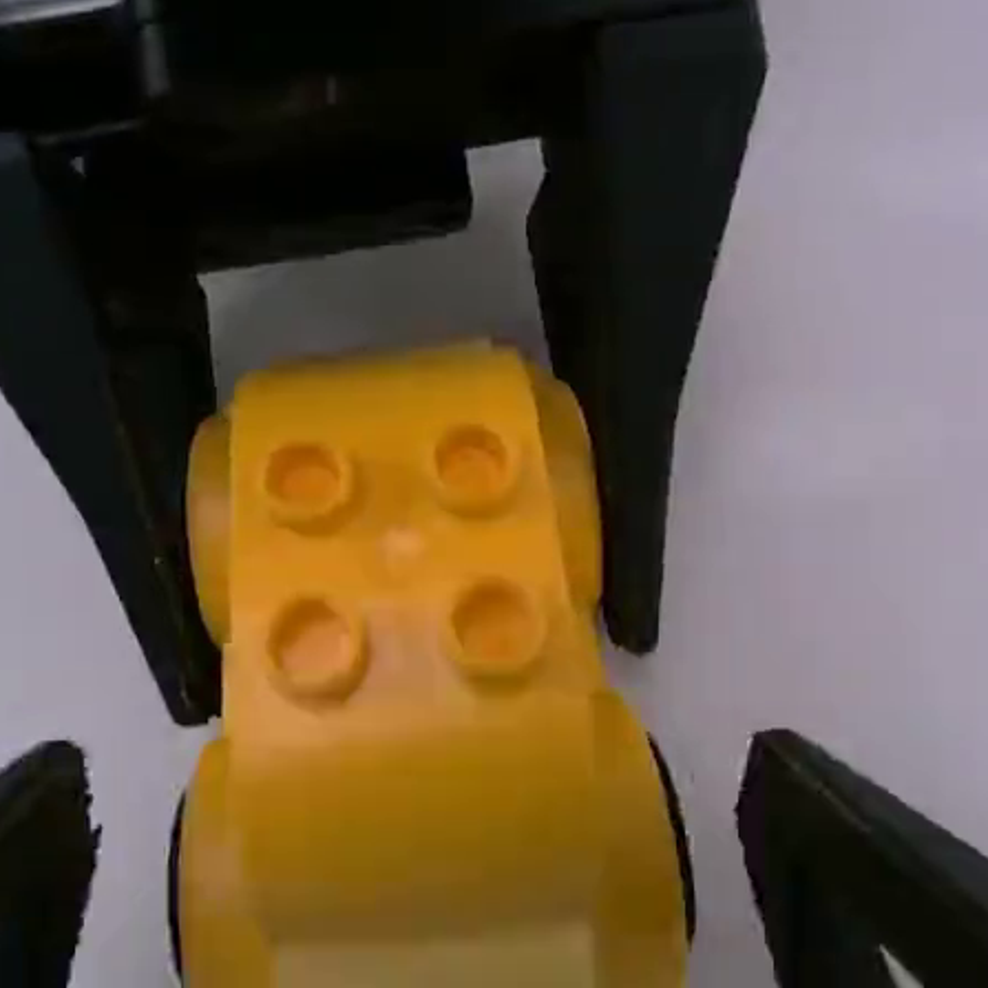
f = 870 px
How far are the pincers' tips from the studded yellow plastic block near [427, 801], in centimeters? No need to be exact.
1 cm
